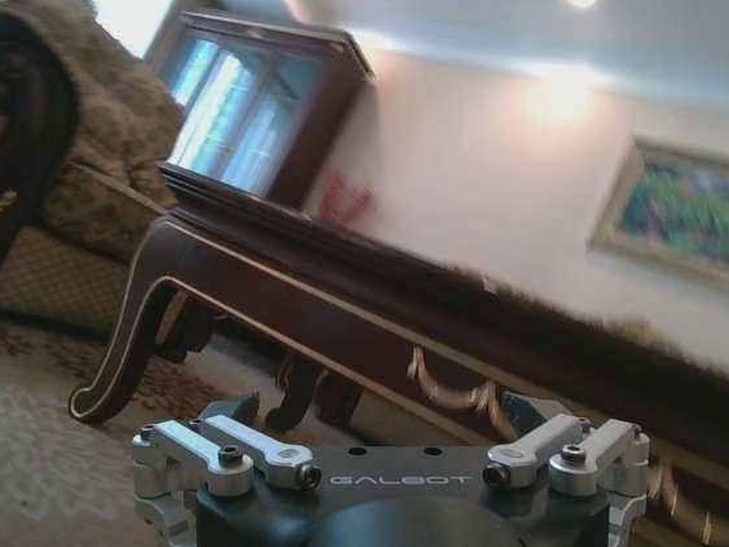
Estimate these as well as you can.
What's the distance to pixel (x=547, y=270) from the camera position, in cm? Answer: Around 293.0 cm.
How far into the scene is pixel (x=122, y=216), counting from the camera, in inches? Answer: Around 54.5 in.
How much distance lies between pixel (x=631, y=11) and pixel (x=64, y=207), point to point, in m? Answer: Around 2.971 m.
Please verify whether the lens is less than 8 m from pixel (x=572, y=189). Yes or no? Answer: Yes.
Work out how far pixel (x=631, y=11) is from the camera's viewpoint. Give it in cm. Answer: Around 280.9 cm.
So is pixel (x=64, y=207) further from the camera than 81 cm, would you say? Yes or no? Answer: Yes.
